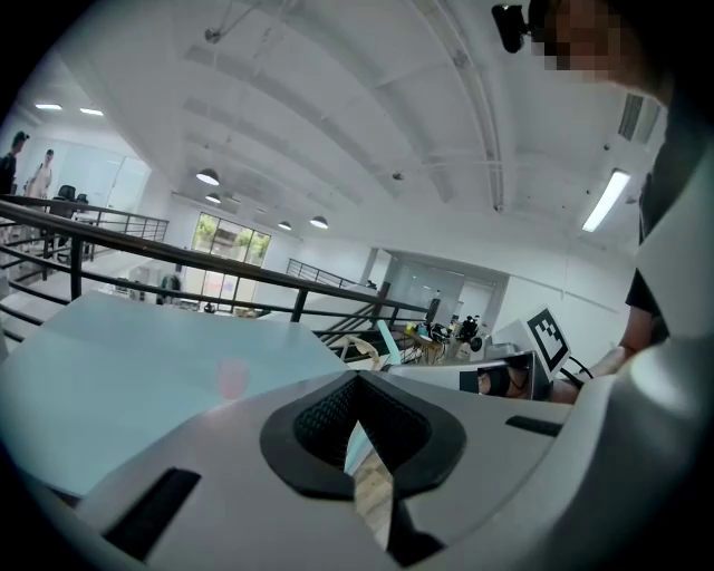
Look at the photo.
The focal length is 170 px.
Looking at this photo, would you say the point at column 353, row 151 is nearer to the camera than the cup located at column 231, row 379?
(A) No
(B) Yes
A

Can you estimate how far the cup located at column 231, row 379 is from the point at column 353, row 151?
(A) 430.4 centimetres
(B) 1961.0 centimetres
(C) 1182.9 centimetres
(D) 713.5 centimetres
A

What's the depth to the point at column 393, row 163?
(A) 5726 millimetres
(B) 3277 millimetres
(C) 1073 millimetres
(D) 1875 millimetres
B

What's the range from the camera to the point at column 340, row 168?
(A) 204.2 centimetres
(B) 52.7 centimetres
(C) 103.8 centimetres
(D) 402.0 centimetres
D

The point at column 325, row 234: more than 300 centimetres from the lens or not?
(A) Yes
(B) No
A

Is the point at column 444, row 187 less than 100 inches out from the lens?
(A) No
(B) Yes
A

